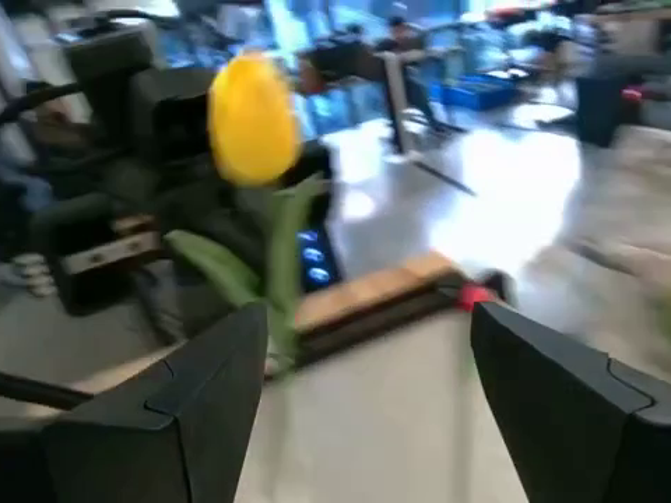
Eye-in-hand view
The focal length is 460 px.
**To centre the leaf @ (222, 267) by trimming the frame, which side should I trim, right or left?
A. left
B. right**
B.

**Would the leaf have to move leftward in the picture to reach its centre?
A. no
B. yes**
A.

